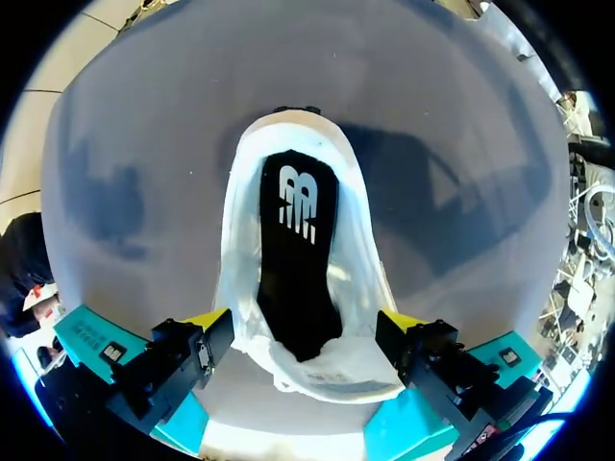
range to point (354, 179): 100 mm
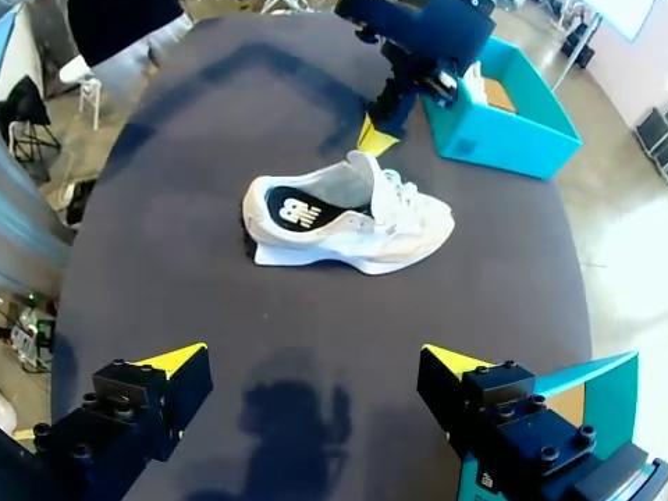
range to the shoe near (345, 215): 310 mm
